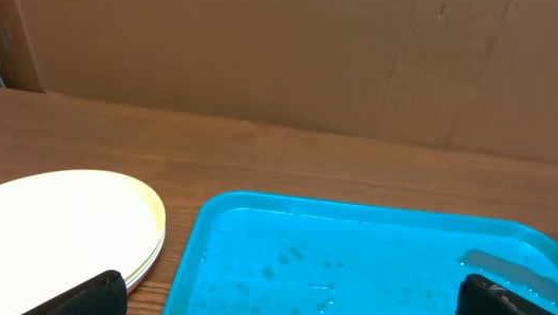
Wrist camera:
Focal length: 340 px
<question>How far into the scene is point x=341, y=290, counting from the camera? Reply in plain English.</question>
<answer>It's roughly 303 mm from the lens.</answer>
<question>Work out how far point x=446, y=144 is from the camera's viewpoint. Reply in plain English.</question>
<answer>It's 622 mm away.</answer>
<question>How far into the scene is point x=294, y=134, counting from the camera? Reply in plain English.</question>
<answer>Roughly 589 mm from the viewpoint.</answer>
